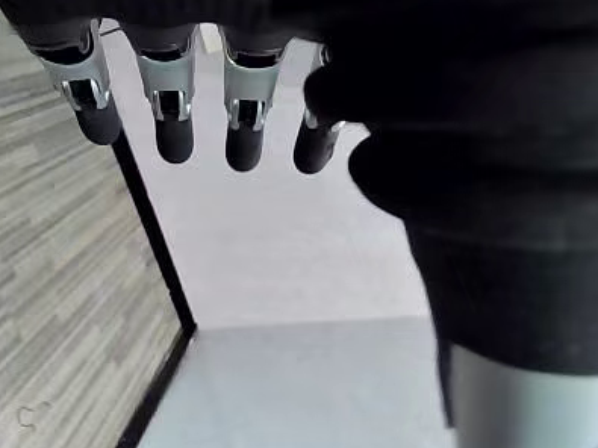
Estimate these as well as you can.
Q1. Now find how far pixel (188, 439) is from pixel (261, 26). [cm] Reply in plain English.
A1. My estimate is 102.8 centimeters.

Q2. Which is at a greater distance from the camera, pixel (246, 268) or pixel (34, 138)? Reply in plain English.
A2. I'd go with pixel (246, 268).

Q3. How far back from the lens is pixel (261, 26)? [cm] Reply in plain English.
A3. Estimated at 8.6 centimeters.

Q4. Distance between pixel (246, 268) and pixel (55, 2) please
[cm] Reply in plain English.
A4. Roughly 123.1 centimeters in a straight line.

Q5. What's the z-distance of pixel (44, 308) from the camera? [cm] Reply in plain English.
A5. Depth: 85.3 centimeters.

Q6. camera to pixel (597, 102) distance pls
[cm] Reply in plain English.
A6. 5.1 centimeters, roughly.

